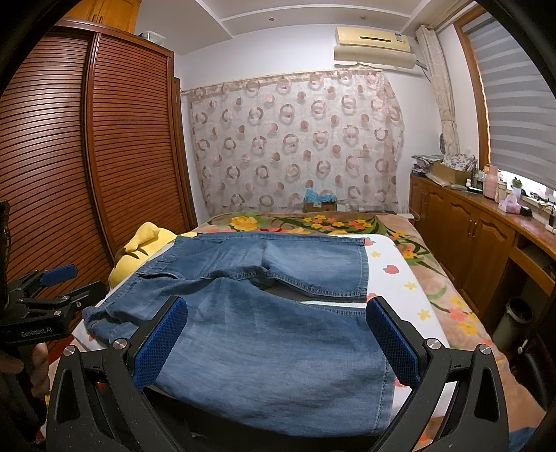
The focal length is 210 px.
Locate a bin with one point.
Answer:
(511,323)

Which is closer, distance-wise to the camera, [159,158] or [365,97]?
[159,158]

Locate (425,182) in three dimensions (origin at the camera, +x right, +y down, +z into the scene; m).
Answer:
(1.378, -0.543, 1.531)

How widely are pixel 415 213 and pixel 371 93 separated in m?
1.263

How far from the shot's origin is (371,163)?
1848mm

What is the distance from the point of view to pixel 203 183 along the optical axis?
232.0 cm

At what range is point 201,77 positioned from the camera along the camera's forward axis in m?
1.824

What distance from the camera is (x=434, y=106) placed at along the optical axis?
144.0 centimetres

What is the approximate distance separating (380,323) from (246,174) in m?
2.235

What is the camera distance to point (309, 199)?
6.659ft

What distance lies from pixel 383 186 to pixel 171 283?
2110 millimetres

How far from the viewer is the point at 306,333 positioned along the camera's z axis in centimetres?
21.2

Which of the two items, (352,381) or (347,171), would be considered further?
(347,171)

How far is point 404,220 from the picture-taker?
1.158 m

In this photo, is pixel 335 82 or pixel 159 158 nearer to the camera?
pixel 159 158

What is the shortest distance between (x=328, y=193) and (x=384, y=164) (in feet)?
2.110

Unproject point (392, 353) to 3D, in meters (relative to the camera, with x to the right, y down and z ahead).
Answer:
(0.055, 0.051, 0.079)

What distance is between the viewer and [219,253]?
0.397 metres
